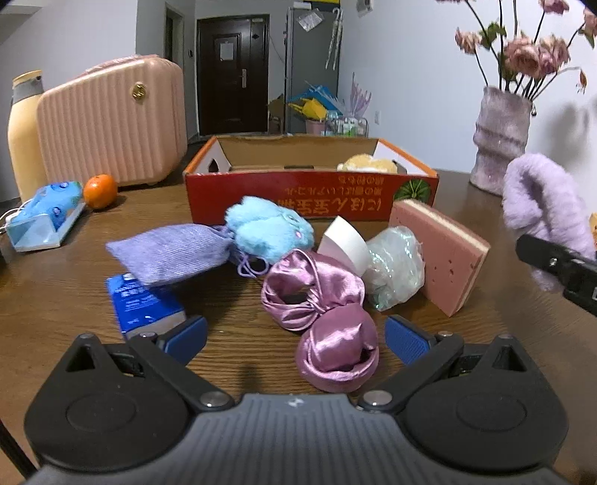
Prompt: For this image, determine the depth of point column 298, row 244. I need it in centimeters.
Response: 26.2 cm

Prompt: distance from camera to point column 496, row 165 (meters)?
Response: 0.486 m

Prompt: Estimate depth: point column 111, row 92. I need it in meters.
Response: 0.339 m

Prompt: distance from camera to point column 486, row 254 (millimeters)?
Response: 193 mm

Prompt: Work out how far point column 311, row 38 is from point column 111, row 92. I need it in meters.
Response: 2.785 m

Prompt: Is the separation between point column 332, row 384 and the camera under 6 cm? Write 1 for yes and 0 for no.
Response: 0

